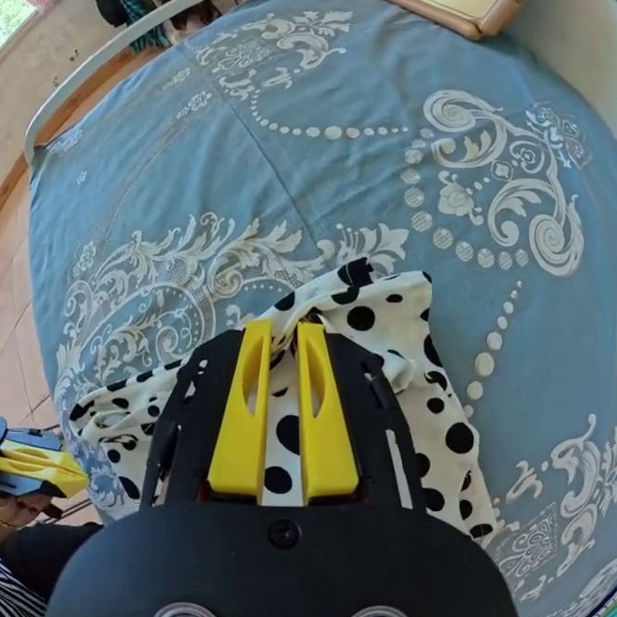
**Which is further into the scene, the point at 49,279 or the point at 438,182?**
The point at 49,279 is further.

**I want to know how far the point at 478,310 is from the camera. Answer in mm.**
206 mm.

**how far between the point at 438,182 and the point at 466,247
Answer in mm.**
Roughly 69 mm in a straight line.

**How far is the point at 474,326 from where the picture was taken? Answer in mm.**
That's 205 mm.

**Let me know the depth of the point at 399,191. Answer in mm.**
232 mm, roughly.

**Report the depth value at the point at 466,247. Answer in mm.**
It's 216 mm away.

